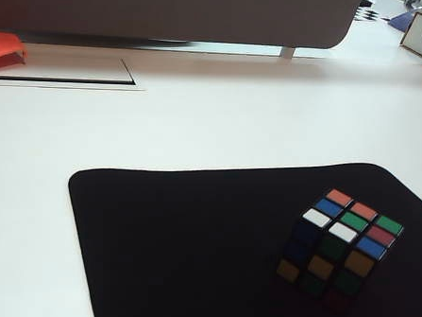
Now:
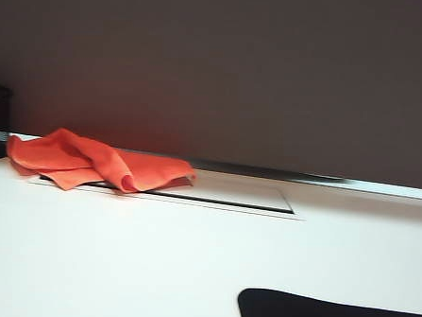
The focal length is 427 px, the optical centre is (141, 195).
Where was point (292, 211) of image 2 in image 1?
[133, 82]
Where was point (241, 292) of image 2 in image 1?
[72, 176]
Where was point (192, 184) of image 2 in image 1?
[24, 61]
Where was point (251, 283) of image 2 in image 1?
[84, 164]
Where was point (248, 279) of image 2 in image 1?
[81, 160]
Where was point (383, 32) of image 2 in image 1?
out of view
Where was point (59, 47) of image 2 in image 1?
out of view
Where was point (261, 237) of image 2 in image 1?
[98, 113]
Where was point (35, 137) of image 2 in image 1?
out of view
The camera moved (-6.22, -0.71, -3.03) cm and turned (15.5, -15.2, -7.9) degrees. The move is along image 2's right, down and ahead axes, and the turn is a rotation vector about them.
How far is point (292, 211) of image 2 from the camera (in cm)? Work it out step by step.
Match in image 1: (133, 82)
Lens distortion: small
Without the rotation = (133, 82) rotated by (-15.5, 15.2, 7.9) degrees = (255, 206)
Disparity in x = 255 - 292 = -37 px
Pixels from centre = 255 - 141 = 114 px
Depth = (focal length * move right - pixels from centre * move ahead) / disparity = (427 * (-6.22) - 114 * (-3.03)) / (-37) = (-2655.94 - (-345.42)) / (-37) = -2310.52 / (-37) = 62.4 cm
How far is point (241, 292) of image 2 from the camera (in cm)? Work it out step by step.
Match in image 1: (72, 176)
Lens distortion: small
Without the rotation = (72, 176) rotated by (-15.5, 15.2, 7.9) degrees = (181, 292)
Disparity in x = 181 - 241 = -60 px
Pixels from centre = 181 - 141 = 40 px
Depth = (focal length * move right - pixels from centre * move ahead) / disparity = (427 * (-6.22) - 40 * (-3.03)) / (-60) = (-2655.94 - (-121.2)) / (-60) = -2534.74 / (-60) = 42.2 cm
